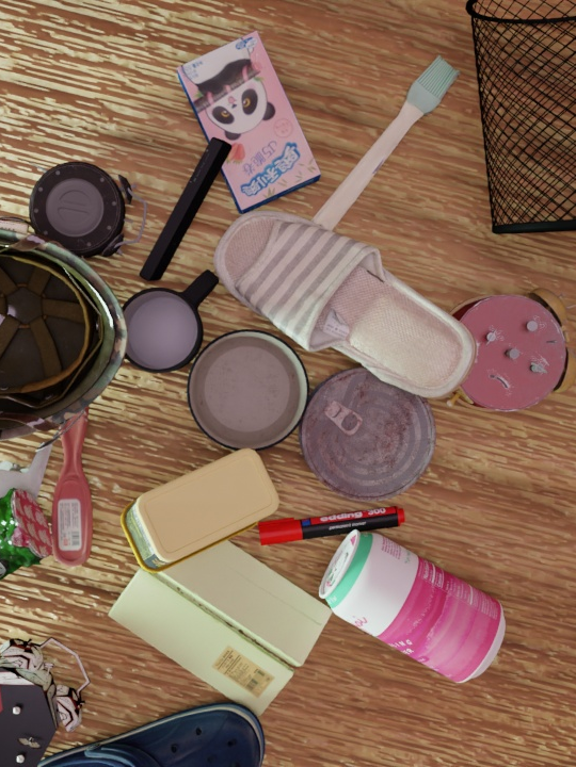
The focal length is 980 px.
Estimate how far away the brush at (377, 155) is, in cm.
97.0
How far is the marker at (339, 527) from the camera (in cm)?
97.4
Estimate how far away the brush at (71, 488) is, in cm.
96.3
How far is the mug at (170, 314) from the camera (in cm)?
93.1
